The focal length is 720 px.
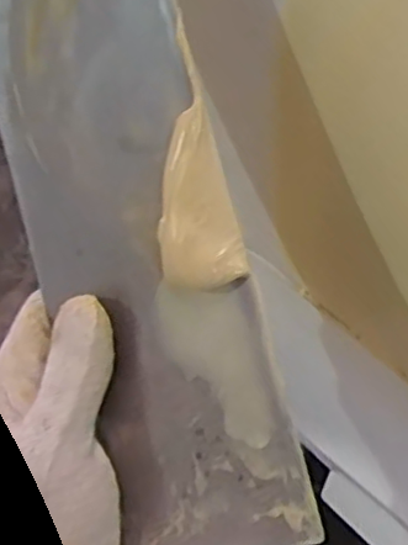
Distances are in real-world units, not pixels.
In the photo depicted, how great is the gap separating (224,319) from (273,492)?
6.9cm

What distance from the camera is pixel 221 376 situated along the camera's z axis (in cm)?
29.6

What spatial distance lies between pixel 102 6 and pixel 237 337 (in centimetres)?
14.5

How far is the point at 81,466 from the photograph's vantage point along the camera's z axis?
0.30 metres

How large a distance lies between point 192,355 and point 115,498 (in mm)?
65

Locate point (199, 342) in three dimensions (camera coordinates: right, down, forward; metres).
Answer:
(-0.001, 0.027, 0.297)

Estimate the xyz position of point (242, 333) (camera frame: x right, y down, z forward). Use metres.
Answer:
(0.015, 0.023, 0.287)

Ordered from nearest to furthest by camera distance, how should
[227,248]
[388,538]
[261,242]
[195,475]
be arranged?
[227,248] < [195,475] < [261,242] < [388,538]

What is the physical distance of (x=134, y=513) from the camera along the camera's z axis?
0.33m

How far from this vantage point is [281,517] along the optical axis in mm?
296

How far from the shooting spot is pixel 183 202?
28.1 cm

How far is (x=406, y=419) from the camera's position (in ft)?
1.38

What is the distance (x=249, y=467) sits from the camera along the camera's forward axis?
0.30 meters

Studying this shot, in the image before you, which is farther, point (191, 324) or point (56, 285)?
point (56, 285)

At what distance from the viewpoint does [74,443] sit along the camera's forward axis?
0.30 m

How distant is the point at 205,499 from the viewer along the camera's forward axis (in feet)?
1.01

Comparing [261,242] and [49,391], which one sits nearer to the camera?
[49,391]

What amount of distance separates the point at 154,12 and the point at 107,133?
0.176 ft

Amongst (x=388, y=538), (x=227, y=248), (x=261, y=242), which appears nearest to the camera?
(x=227, y=248)

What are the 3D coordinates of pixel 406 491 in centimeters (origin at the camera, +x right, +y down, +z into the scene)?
(13.5, 14.3, 49.2)

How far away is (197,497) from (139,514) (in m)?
0.03

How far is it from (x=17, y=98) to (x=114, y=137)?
0.181 feet

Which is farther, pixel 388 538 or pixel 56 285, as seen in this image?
pixel 388 538
